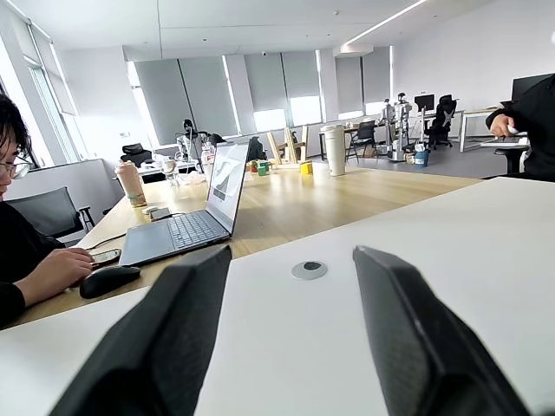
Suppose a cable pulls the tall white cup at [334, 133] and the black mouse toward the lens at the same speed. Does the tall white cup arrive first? no
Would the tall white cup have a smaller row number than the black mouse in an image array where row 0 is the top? yes
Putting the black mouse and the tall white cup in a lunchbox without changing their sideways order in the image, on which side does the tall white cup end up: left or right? right
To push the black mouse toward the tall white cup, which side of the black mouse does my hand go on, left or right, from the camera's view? left
